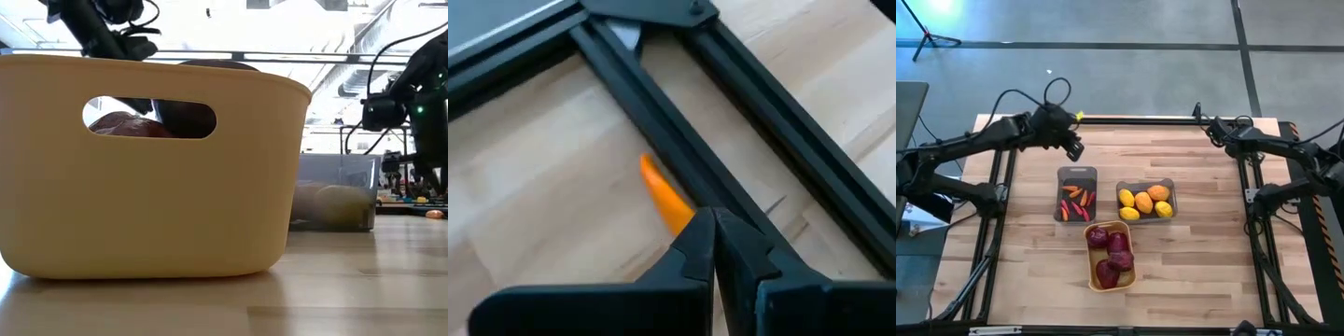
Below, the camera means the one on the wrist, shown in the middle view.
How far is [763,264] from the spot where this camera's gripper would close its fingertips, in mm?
44

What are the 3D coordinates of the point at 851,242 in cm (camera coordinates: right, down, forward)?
(9.4, 3.9, 15.3)

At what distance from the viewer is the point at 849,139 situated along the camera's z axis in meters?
0.17

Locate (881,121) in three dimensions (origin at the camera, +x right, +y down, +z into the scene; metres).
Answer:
(0.124, -0.028, 0.171)

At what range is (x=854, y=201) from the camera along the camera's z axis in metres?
0.15

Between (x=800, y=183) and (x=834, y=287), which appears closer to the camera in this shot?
(x=834, y=287)

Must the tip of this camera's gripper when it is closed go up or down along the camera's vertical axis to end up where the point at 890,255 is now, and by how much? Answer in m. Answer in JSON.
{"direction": "down", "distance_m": 0.024}

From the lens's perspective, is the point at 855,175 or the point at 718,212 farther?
the point at 855,175

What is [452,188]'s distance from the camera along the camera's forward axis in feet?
0.54

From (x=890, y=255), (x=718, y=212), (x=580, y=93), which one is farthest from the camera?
(x=580, y=93)

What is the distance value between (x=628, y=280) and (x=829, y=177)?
0.378ft

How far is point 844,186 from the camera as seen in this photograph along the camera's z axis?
151 millimetres

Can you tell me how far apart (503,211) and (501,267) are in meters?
0.03

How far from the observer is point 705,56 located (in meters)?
0.17

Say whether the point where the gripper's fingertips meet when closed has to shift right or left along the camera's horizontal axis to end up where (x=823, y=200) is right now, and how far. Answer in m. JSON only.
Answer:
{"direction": "right", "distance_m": 0.065}

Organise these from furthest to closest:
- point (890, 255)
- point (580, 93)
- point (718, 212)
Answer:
point (580, 93), point (890, 255), point (718, 212)

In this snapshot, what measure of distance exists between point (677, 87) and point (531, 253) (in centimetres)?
11.9

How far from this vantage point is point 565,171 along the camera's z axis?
168 mm

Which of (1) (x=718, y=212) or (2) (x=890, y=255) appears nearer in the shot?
(1) (x=718, y=212)

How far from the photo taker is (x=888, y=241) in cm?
14.3

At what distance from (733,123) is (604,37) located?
8.8 cm

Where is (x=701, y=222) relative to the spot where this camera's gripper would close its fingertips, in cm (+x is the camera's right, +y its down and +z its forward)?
(-0.8, -0.3, -1.8)

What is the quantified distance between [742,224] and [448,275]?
5.81 inches

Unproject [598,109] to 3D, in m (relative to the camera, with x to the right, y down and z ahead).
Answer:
(-0.042, -0.034, 0.178)

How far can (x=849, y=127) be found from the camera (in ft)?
0.55

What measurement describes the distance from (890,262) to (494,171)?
209 millimetres

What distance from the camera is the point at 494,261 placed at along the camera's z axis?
15.4cm
